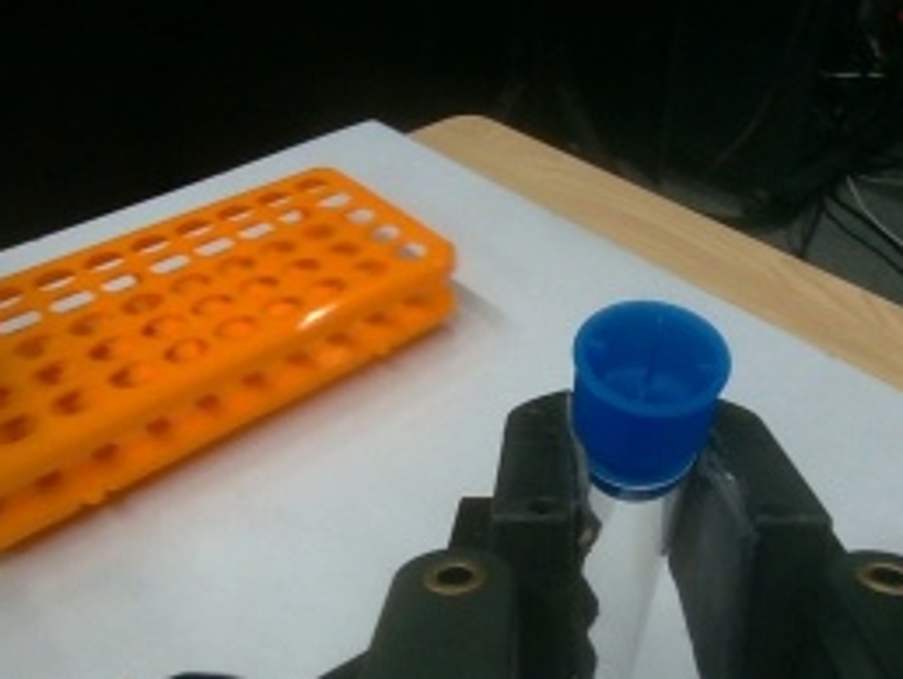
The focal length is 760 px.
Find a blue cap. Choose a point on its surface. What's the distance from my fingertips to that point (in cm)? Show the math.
Where the fingertips would meet: at (611, 463), depth ≈ 11.2 cm
Blue cap: at (649, 348), depth ≈ 7.3 cm
Ahead = object depth - fingertip depth = 7.3 - 11.2 = -3.9 cm
Right of the fingertips ≈ 0.1 cm
Down from the fingertips ≈ -1.3 cm
Distance = √(ahead² + right² + down²) = √((-3.9)² + 0.1² + (-1.3)²) = 4.1 cm
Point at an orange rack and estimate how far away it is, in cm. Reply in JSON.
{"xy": [113, 358], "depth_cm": 31.9}
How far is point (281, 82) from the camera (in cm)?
119.2
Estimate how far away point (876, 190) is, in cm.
182.1
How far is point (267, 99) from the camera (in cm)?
118.5
